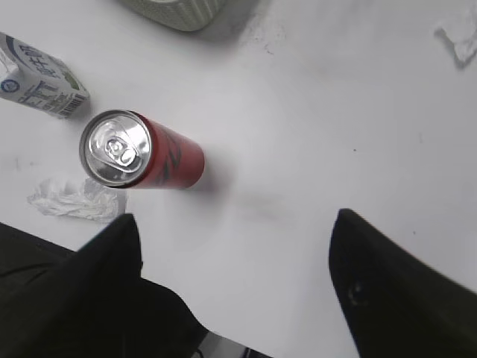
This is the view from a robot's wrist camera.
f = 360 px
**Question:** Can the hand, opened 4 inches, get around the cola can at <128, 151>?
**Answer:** yes

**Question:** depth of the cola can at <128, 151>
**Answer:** 25.3 centimeters from the camera.

